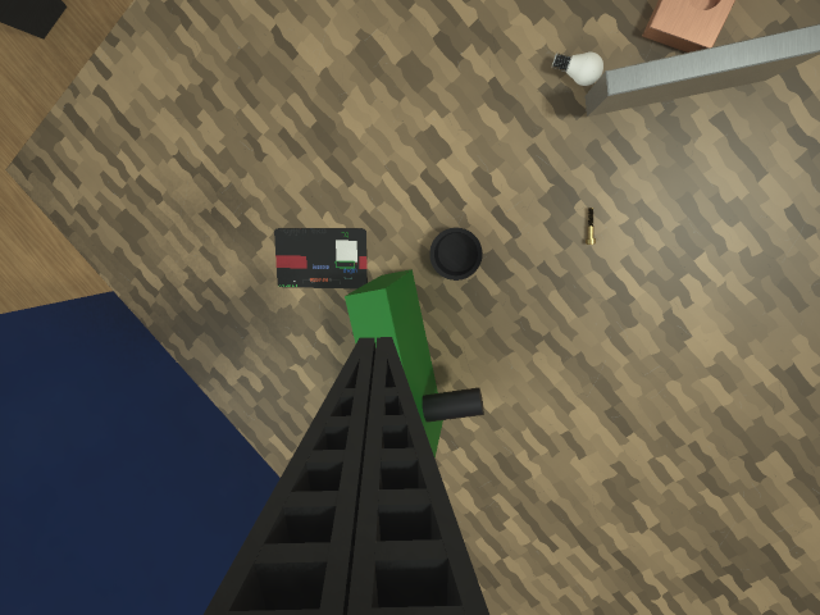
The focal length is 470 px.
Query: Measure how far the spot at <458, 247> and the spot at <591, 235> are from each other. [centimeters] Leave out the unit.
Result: 10.7
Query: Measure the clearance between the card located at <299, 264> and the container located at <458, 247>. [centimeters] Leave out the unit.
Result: 6.0
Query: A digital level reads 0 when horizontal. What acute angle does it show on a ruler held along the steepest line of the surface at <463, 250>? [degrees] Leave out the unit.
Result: 0
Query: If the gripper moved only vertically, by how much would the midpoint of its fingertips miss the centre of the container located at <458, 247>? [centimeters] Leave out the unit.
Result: 1.4
